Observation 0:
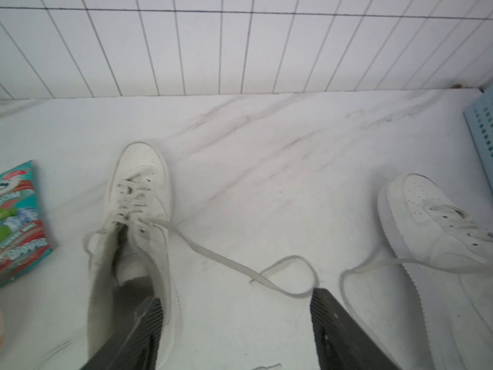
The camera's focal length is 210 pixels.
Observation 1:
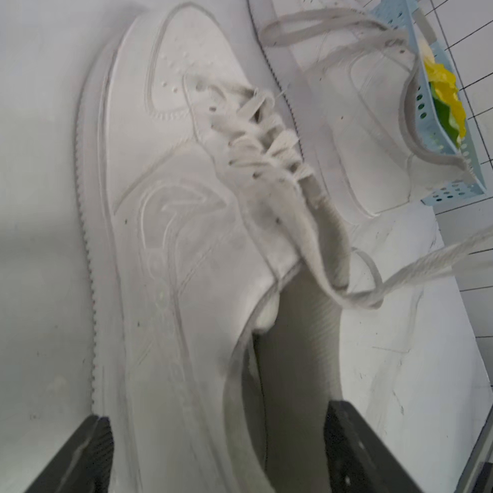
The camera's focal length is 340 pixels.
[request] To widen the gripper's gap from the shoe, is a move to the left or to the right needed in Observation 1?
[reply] Left.
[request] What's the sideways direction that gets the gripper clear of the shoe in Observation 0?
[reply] Left.
